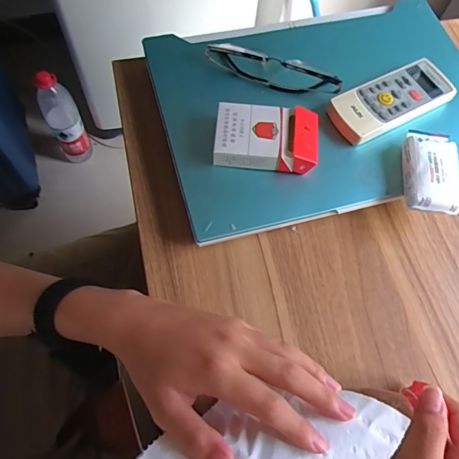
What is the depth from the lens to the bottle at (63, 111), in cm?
116.9
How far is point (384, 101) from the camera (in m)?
0.42
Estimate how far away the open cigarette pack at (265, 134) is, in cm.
39.5
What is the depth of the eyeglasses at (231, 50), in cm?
43.5
